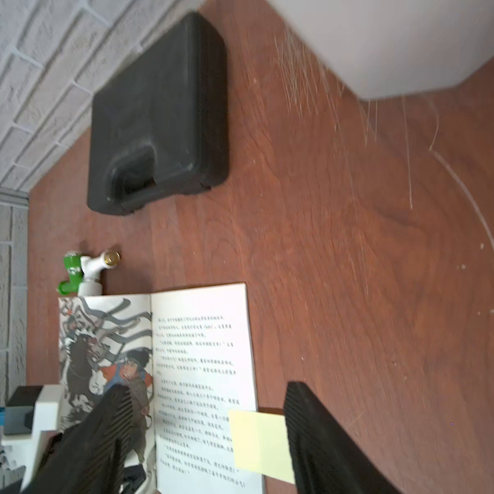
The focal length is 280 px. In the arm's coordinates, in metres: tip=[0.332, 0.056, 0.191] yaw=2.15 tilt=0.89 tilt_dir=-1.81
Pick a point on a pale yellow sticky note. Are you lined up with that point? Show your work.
Pale yellow sticky note: at (259, 436)
Going straight down, the gripper lands at: (353, 333)
Error right in the image ≈ -0.093 m
Error up in the image ≈ -0.105 m
Image right, in the arm's axes = (cos(yaw), sin(yaw)) = (cos(2.15), sin(2.15)) = (-0.547, 0.837)
Image up, in the arm's axes = (-sin(yaw), cos(yaw)) = (-0.837, -0.547)
Move = error right · image right + error up · image up = -0.093 · (-0.547, 0.837) + (-0.105) · (-0.837, -0.547) = (0.139, -0.020) m
New position = tip + move = (0.332, 0.056) + (0.139, -0.020) = (0.471, 0.036) m
Distance to move = √(0.139² + (-0.020)²) = 0.140 m
Lined up (within 0.02 m)? 0.140 ≥ 0.02, so no
